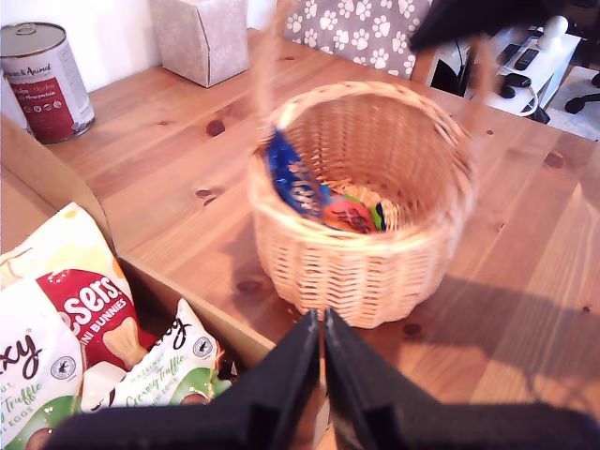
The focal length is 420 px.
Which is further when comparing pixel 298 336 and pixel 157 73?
pixel 157 73

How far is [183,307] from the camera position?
0.997ft

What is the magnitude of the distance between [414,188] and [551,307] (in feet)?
0.549

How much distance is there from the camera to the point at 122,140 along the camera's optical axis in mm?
566

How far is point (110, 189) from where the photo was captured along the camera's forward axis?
49.3 cm

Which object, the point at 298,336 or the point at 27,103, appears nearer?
the point at 298,336

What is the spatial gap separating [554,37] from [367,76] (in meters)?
1.428

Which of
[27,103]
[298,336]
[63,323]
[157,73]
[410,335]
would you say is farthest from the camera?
[157,73]

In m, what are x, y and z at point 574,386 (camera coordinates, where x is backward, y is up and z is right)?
(-0.335, -0.123, 0.211)

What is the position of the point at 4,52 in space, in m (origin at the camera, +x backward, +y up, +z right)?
(-0.482, 0.204, -0.345)

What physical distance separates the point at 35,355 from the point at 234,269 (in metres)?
0.188

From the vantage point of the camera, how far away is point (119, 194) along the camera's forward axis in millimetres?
488

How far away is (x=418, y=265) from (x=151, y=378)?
198 millimetres

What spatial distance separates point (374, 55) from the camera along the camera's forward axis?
73.1 cm

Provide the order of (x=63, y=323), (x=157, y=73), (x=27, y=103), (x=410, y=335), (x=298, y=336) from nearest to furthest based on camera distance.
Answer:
(x=298, y=336) < (x=63, y=323) < (x=410, y=335) < (x=27, y=103) < (x=157, y=73)

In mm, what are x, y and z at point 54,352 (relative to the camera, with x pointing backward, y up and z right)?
(-259, -75, -153)

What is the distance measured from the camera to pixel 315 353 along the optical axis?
113 mm

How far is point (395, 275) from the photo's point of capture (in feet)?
1.034

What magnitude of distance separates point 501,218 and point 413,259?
0.217 meters

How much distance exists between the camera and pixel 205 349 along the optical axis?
0.957 feet

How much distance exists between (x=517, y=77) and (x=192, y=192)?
4.674 ft

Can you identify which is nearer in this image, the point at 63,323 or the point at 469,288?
the point at 63,323

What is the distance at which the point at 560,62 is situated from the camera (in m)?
1.667
